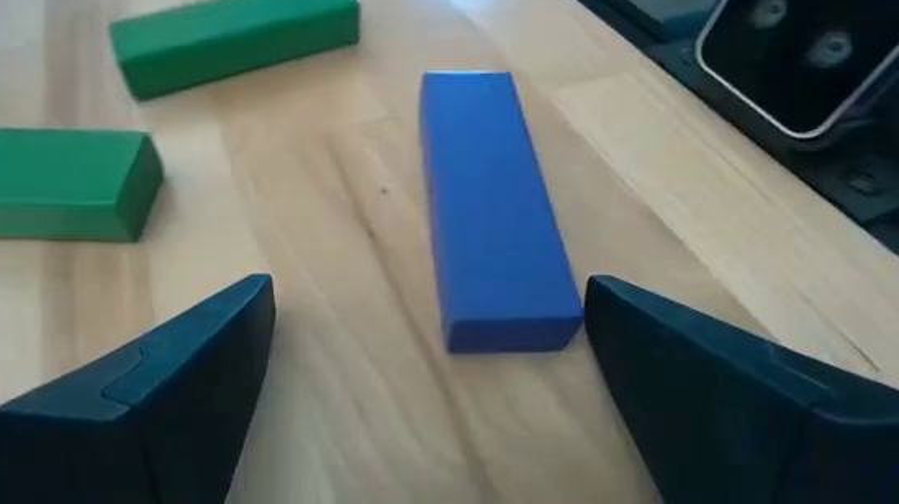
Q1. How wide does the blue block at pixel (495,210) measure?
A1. 2.6 cm

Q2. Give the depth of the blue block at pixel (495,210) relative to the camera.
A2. 11.4 cm

